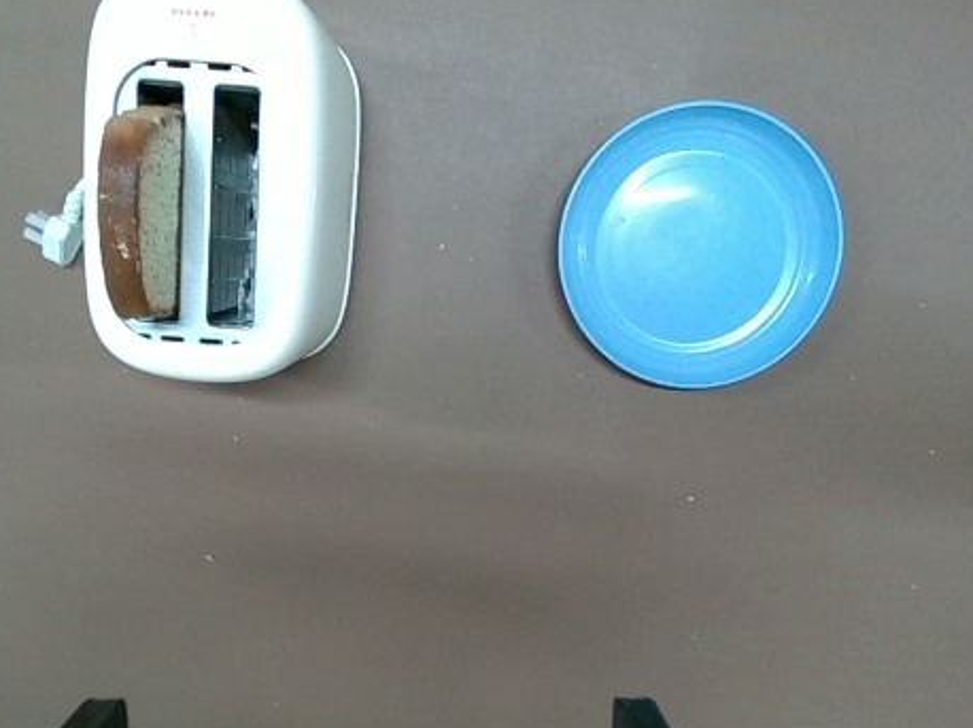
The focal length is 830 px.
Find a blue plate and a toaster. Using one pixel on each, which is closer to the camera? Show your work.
Blue plate: at (704, 221), depth ≈ 58.5 cm
Toaster: at (213, 41), depth ≈ 42.8 cm
Comparison: 42.8 < 58.5
Closer: toaster
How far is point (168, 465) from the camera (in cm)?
64.2
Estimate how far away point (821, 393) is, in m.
0.612
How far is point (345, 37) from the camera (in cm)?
57.8
